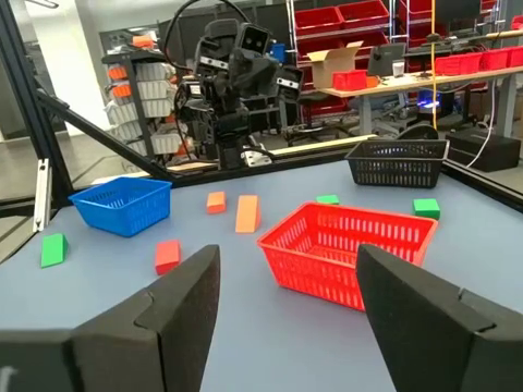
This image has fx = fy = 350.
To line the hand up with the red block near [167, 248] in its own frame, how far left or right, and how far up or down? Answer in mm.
left 125 millimetres, then down 169 millimetres
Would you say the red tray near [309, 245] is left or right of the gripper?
right
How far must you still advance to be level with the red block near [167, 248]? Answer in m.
0.313 metres
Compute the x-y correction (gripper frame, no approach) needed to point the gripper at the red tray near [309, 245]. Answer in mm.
right 58 millimetres, then down 151 millimetres
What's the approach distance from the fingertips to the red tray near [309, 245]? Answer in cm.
28.9 centimetres
